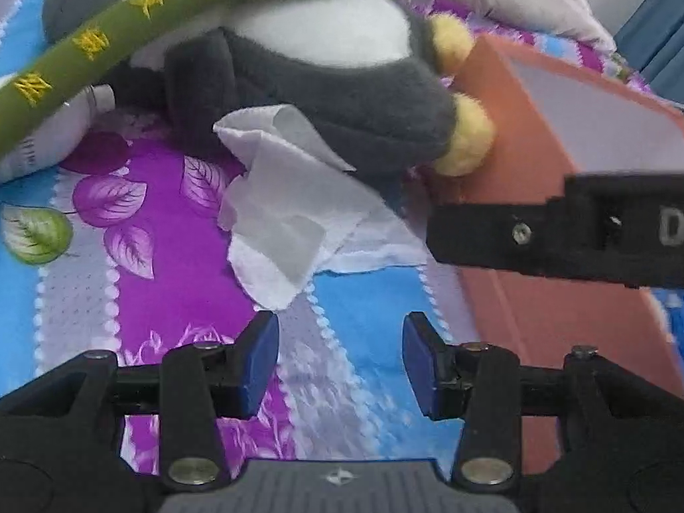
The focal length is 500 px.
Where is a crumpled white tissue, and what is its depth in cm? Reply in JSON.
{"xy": [283, 203], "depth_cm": 29.1}
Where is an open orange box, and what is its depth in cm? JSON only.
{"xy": [529, 163], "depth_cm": 29.0}
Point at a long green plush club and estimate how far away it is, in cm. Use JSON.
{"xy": [91, 57], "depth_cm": 22.1}
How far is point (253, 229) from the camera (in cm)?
29.1
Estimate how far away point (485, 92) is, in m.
0.335
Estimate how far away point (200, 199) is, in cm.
29.9
